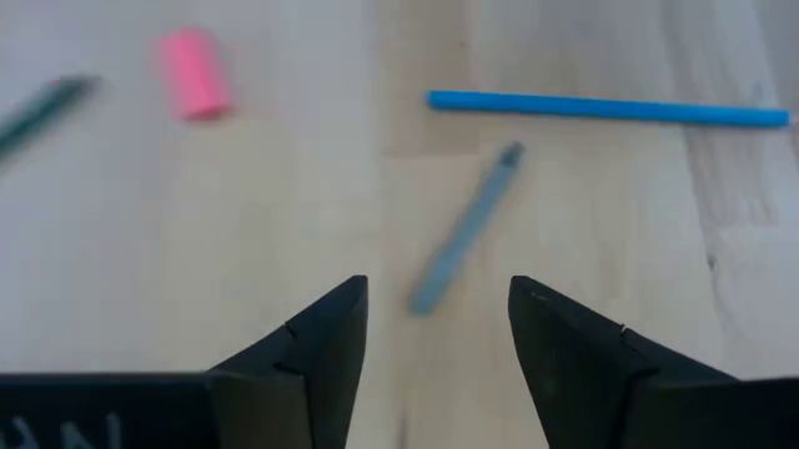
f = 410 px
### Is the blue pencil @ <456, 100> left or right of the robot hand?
right

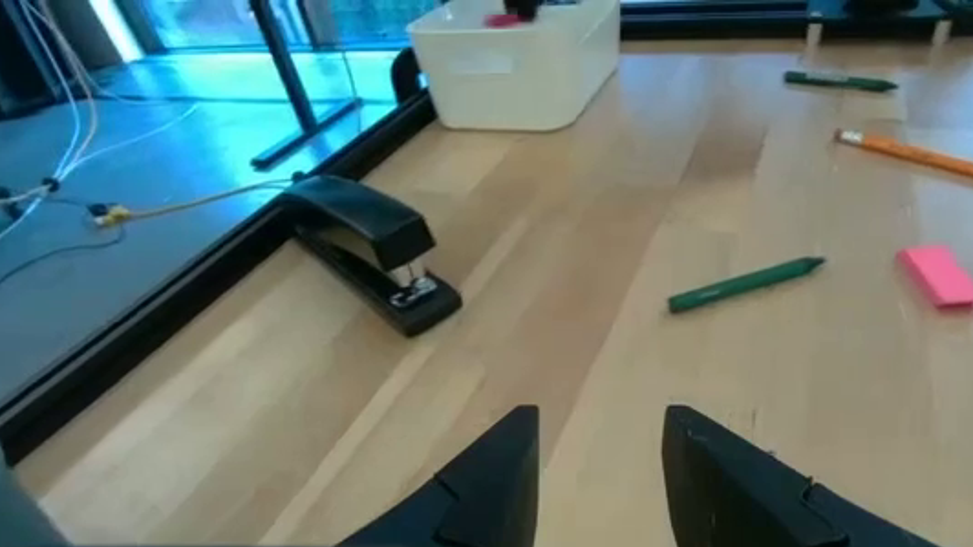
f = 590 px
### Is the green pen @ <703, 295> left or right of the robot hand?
right

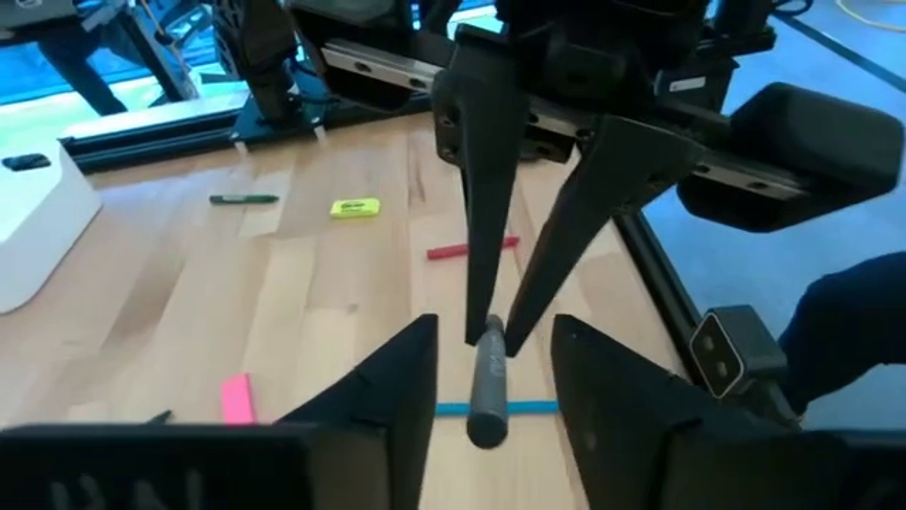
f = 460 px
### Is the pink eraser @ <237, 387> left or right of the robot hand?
left

